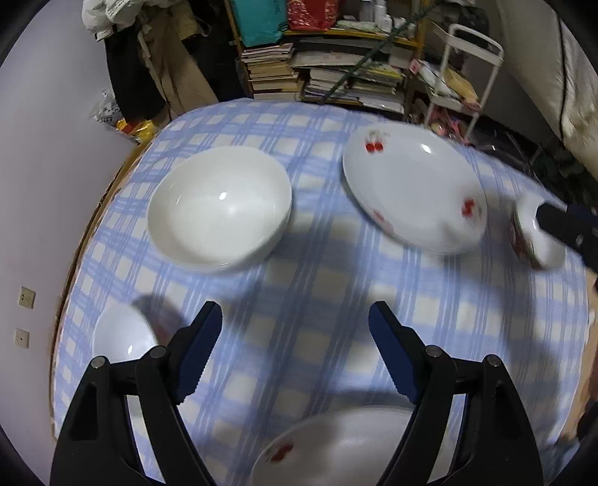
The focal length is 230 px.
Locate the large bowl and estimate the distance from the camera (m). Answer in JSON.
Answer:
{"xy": [220, 212], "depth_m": 0.244}

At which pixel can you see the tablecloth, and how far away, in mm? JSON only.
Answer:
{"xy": [299, 284], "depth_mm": 210}

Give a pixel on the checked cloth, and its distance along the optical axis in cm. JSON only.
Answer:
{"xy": [317, 299], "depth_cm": 20.3}

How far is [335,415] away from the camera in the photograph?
0.146m

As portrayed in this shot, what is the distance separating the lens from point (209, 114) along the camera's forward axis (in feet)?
1.163

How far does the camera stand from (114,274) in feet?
0.778

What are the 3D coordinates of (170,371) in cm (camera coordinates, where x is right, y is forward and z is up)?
(-4.3, 6.2, -4.4)

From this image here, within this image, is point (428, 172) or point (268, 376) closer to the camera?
point (268, 376)

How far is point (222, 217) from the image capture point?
0.803ft

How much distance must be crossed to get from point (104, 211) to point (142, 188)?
0.131m

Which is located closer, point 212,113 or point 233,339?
point 233,339

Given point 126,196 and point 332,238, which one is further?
point 126,196

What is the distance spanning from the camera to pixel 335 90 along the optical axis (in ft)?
2.325

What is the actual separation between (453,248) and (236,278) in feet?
0.735

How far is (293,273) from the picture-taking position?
215 mm

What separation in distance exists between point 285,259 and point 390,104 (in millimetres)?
901

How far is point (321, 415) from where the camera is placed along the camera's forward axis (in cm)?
14.6

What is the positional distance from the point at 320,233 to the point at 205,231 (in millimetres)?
123

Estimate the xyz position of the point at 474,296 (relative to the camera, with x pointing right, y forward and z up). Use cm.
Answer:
(18.7, 18.4, -5.5)

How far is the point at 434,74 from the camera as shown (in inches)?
19.56
